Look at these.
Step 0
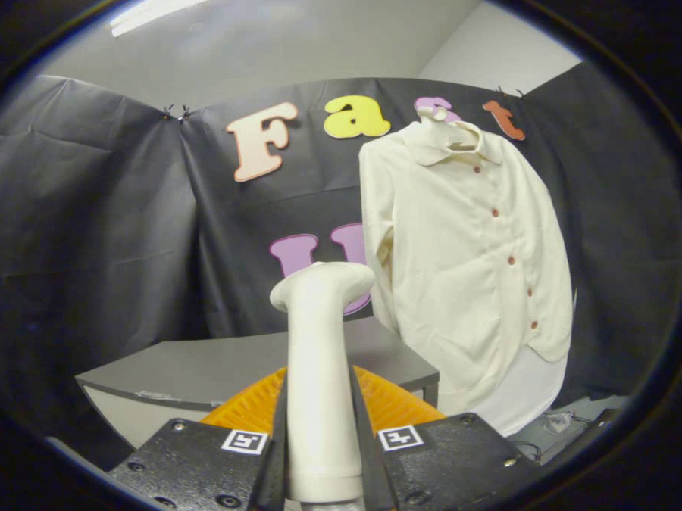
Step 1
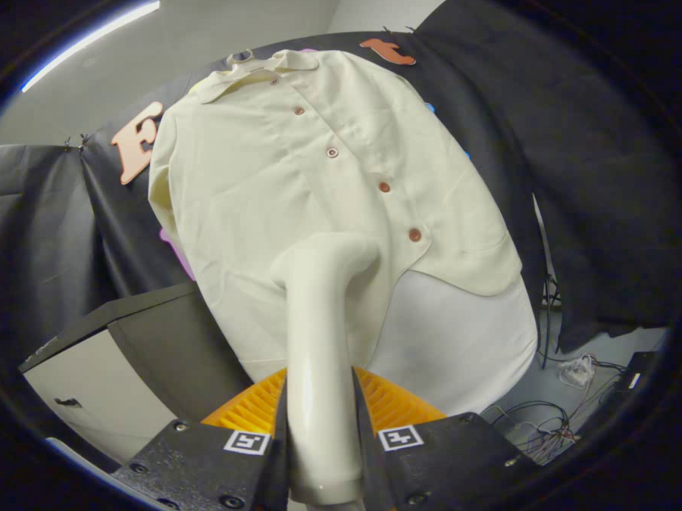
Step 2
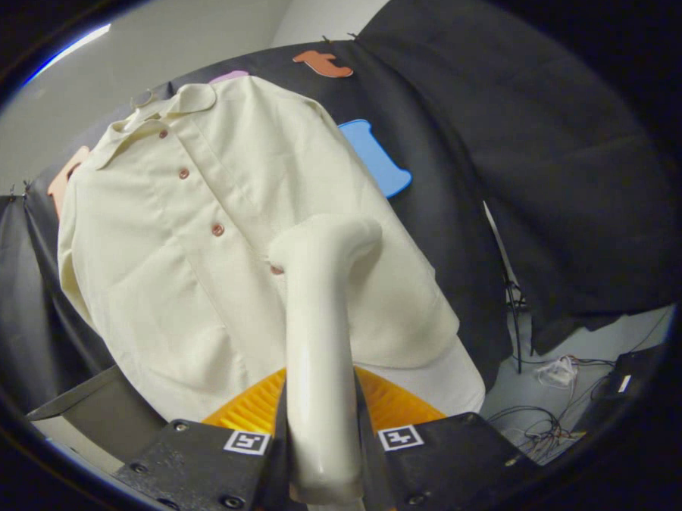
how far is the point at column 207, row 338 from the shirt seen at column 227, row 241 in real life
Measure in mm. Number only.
120
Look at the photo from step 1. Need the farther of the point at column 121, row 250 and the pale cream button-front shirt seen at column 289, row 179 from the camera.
point at column 121, row 250
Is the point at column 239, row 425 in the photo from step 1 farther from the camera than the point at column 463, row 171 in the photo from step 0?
nope
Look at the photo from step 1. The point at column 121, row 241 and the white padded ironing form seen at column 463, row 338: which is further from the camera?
point at column 121, row 241
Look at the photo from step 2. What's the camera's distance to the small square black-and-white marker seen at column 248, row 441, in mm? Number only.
56
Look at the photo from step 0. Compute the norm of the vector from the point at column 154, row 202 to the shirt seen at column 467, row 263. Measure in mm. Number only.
816
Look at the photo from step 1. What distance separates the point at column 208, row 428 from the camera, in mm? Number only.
58
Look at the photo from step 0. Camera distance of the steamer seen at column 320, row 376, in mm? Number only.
109
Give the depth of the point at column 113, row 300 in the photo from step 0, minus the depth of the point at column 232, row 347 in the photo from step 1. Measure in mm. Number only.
129
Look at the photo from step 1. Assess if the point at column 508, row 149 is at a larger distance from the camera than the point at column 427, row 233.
yep
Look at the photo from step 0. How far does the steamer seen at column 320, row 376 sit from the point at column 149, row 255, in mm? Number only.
655
